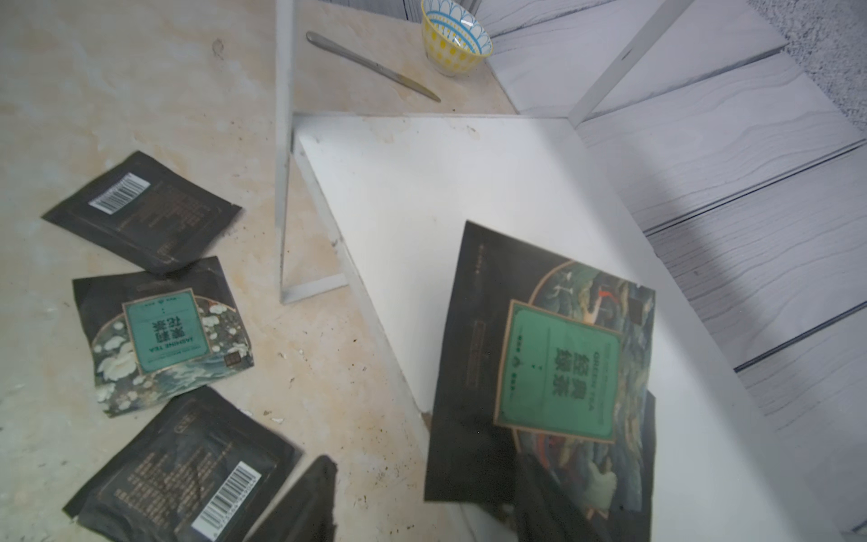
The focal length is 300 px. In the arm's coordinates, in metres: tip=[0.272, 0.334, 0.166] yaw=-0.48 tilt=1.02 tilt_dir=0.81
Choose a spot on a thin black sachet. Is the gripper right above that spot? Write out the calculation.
Thin black sachet: pixel (140, 211)
Going straight down, the gripper lands at: (340, 463)
Gap right in the picture: about -0.172 m
Gap up in the picture: about 0.152 m
Picture right, in the arm's axes = (cos(yaw), sin(yaw)) = (cos(-0.48), sin(-0.48)) = (0.887, -0.462)
Picture up, in the arm's axes = (-sin(yaw), cos(yaw)) = (0.462, 0.887)
Move = gap right * picture right + gap up * picture up = -0.172 * (0.887, -0.462) + 0.152 * (0.462, 0.887) = (-0.082, 0.214) m
Goal = tip + move = (0.272, 0.334) + (-0.082, 0.214) = (0.190, 0.548) m
Length of the move = sqrt((-0.082)^2 + 0.214^2) = 0.229 m
Lined up (within 0.02 m)? 0.229 >= 0.02, so no
